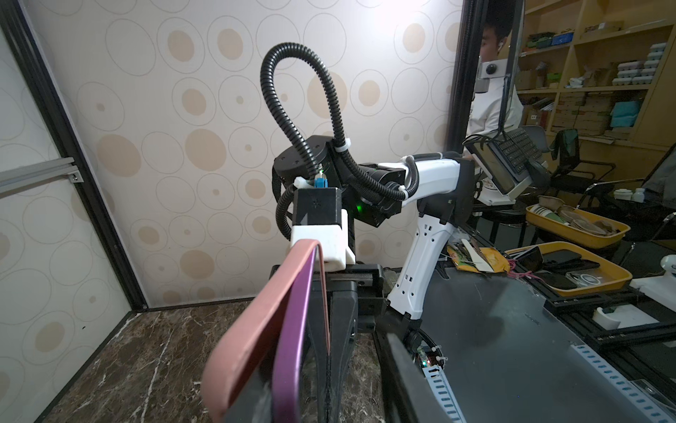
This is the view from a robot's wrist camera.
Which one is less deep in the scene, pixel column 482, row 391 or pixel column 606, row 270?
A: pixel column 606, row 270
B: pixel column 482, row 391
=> B
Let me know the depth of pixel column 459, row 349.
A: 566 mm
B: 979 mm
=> A
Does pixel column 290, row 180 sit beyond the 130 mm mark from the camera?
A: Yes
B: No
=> A
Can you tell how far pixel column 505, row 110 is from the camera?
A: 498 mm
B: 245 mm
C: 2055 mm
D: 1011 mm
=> A
